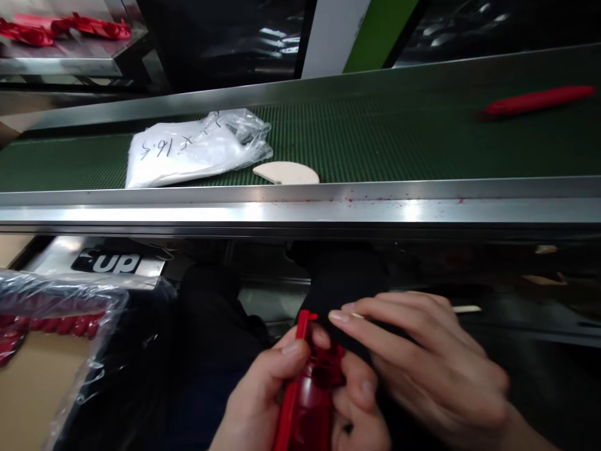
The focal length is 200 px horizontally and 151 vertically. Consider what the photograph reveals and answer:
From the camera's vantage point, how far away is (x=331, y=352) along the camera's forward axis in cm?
15.0

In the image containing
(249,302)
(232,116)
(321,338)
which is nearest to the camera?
(321,338)

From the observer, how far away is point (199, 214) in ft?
0.776

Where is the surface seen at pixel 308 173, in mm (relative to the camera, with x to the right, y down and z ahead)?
(7, -91, 272)

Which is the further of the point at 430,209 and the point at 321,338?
the point at 430,209

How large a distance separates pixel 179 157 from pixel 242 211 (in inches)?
6.19

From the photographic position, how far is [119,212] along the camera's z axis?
0.731 ft

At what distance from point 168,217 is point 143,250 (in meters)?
0.329

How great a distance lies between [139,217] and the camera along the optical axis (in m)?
0.227

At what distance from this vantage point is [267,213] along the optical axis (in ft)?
0.809

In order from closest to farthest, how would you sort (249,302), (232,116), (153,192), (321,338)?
(321,338)
(153,192)
(232,116)
(249,302)

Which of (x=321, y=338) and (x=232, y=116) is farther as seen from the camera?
(x=232, y=116)

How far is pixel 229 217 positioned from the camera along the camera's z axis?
0.241 m

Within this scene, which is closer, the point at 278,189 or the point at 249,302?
the point at 278,189

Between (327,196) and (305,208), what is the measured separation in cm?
3.3

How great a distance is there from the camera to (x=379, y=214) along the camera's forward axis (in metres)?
0.254

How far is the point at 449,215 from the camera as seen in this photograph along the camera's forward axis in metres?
0.257

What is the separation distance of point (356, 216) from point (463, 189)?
119 mm

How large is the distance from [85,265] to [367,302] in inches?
24.63

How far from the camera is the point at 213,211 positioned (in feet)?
0.786

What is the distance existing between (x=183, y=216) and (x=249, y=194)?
96 millimetres

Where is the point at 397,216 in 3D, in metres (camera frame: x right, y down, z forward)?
(0.102, -0.013, 0.253)

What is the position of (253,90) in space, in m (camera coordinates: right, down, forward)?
(-0.097, -0.367, 0.398)
